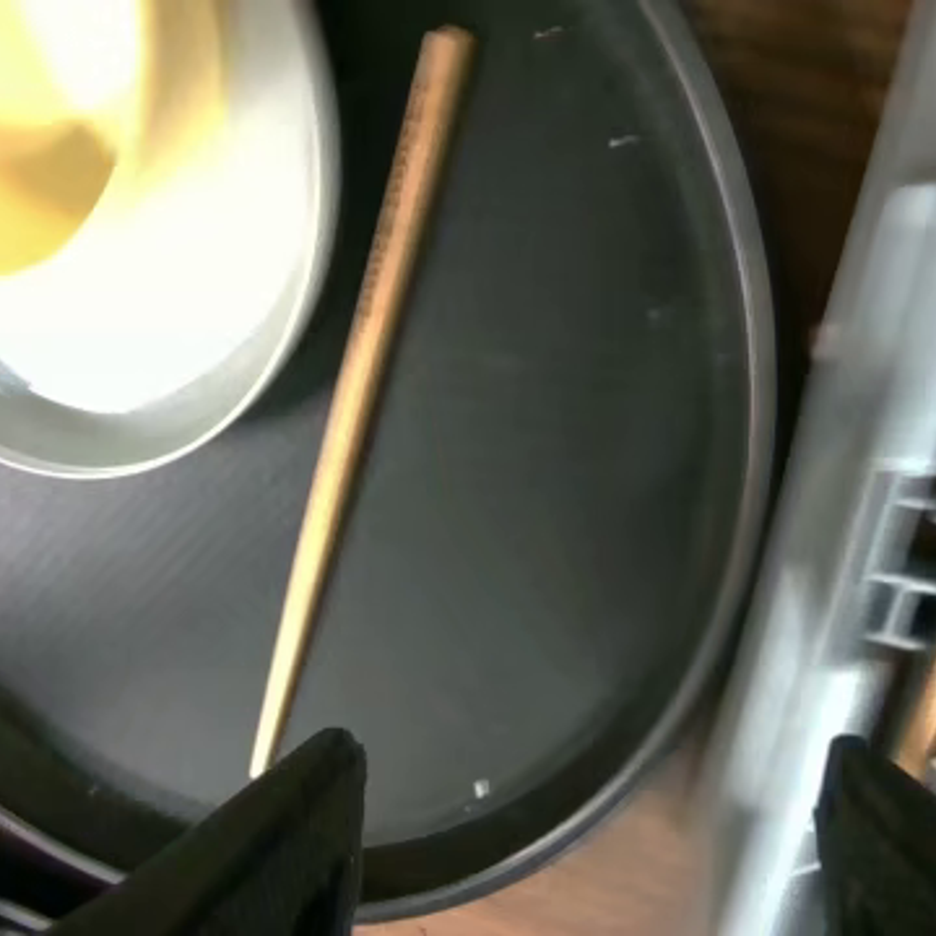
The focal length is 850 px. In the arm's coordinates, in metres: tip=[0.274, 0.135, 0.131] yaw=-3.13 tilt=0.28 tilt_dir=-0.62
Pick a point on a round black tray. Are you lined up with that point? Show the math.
Round black tray: at (35, 612)
Where the gripper would land: (706, 467)
Gap right in the image ≈ -0.241 m
Gap up in the image ≈ -0.073 m
Image right, in the arm's axes = (cos(yaw), sin(yaw)) = (cos(-3.13), sin(-3.13)) = (-1.000, -0.012)
Image up, in the arm's axes = (-sin(yaw), cos(yaw)) = (0.012, -1.000)
Move = gap right × image right + gap up × image up = -0.241 × (-1.000, -0.012) + (-0.073) × (0.012, -1.000) = (0.240, 0.076) m
Goal = tip + move = (0.274, 0.135) + (0.240, 0.076) = (0.514, 0.211) m
Distance to move = √(0.240² + 0.076²) = 0.252 m
Lined up (within 0.02 m)? 0.252 ≥ 0.02, so no
